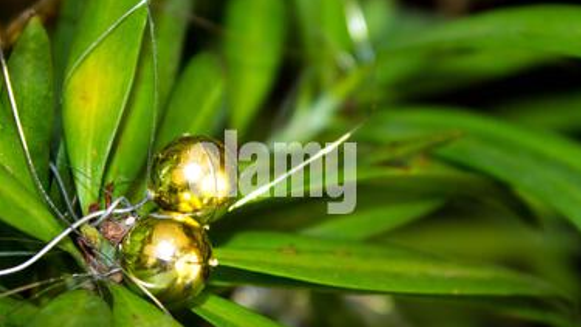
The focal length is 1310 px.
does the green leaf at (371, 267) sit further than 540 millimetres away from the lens nope
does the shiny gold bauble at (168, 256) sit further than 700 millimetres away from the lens nope
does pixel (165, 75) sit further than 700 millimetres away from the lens nope
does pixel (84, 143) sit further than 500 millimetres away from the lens nope
